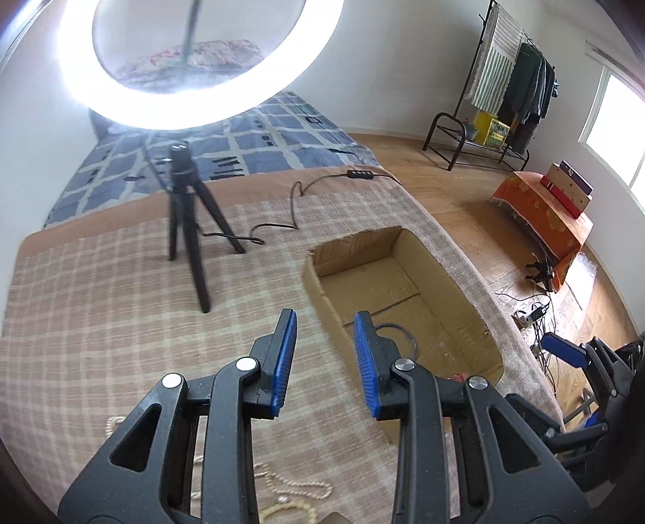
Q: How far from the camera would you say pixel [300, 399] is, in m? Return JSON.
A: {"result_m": 0.238}
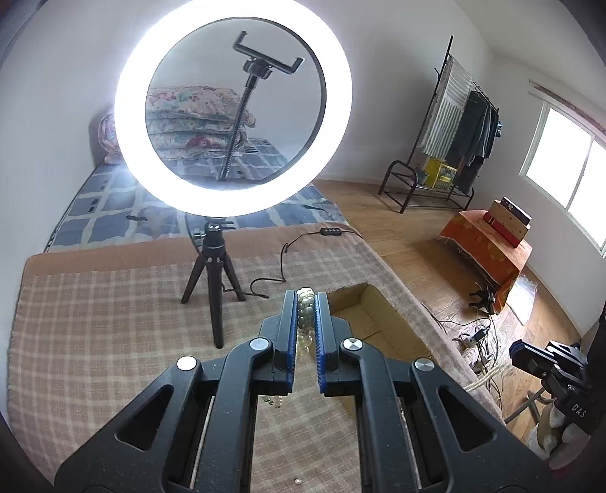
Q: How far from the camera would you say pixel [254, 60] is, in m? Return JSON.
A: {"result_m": 0.169}
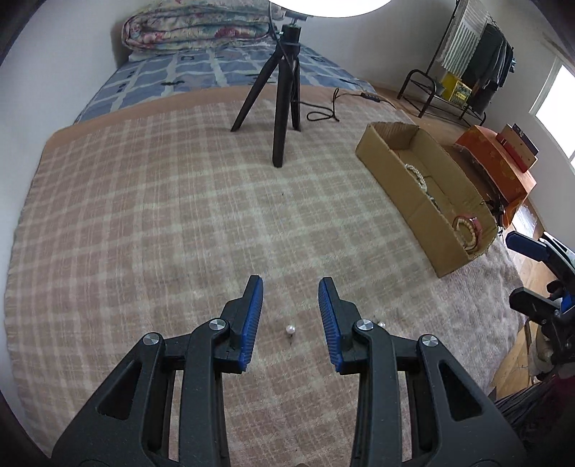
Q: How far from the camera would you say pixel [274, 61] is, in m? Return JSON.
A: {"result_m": 0.235}
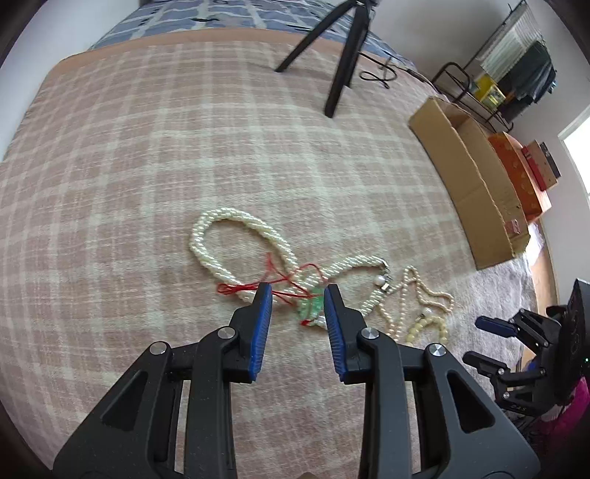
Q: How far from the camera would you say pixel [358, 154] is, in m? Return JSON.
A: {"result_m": 0.233}
